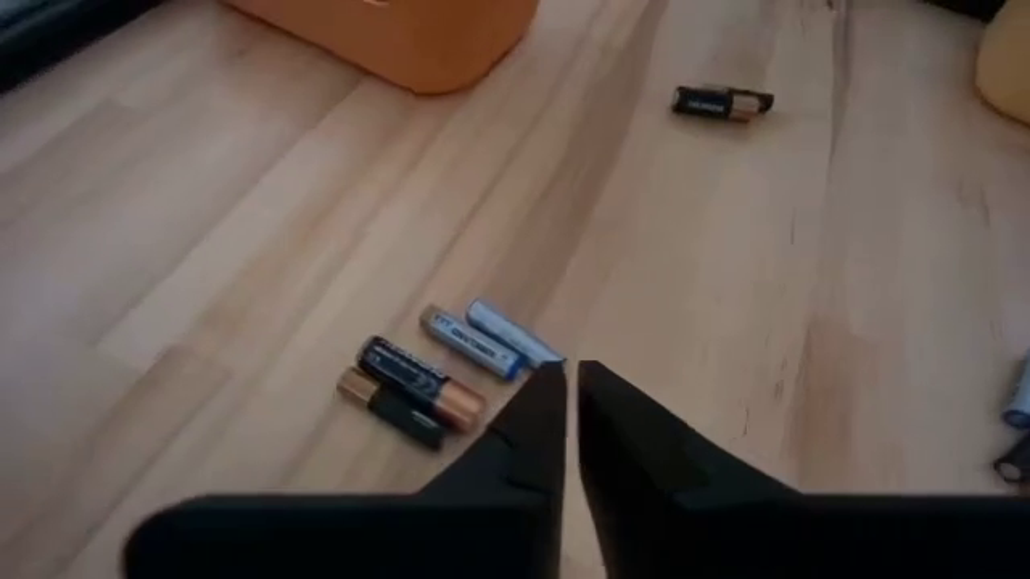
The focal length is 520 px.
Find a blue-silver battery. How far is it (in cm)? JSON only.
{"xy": [491, 354], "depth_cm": 19.7}
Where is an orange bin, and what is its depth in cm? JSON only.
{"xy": [427, 42], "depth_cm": 24.4}
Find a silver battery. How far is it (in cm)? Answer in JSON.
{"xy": [488, 320], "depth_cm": 20.4}
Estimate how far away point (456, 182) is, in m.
0.252
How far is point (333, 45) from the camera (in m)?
0.277
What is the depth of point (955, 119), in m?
0.339
